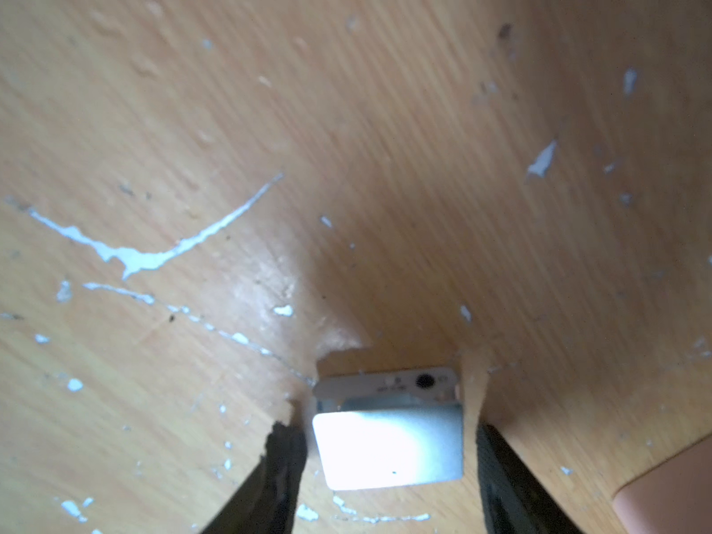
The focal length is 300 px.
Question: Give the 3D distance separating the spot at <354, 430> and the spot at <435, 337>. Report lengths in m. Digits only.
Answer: 0.031

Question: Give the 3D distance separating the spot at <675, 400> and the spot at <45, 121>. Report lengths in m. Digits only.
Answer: 0.169

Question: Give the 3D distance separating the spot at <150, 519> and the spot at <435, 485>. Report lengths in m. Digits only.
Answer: 0.104

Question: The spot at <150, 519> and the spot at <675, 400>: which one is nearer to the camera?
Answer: spot at <675, 400>

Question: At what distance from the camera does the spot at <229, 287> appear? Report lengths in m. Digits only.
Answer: 0.077

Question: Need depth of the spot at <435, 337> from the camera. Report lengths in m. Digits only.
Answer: 0.078

